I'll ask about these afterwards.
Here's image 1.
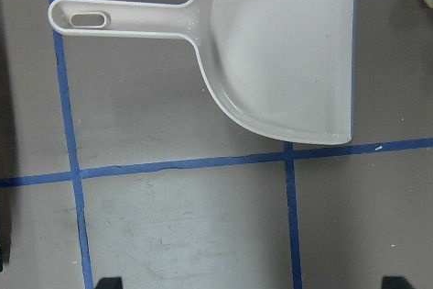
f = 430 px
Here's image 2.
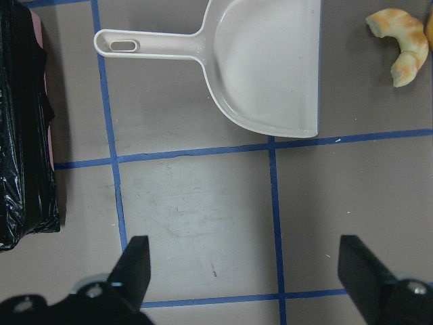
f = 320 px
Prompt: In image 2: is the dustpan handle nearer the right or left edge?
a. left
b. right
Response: a.

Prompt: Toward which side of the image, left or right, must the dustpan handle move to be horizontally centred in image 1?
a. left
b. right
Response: b.

